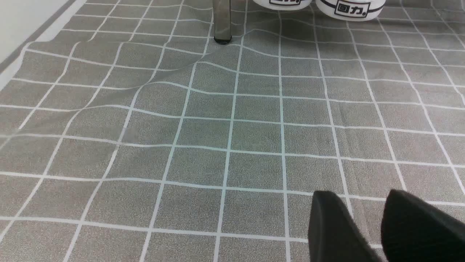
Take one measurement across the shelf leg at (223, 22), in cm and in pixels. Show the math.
Actual size ≈ 2.1 cm
Edges: (213, 22), (231, 22)
Size in pixels = 231 - 213 = 18 px
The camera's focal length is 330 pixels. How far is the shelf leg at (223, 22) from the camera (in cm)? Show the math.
Distance = focal length × actual size / size in pixels = 330 × 2.1 / 18 = 38.5 cm
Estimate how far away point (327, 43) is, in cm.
41.8
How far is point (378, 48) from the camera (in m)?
0.412
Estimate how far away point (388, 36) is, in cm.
43.6
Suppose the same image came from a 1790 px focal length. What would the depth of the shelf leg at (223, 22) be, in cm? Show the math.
Distance = focal length × actual size / size in pixels = 1790 × 2.1 / 18 = 208.8 cm
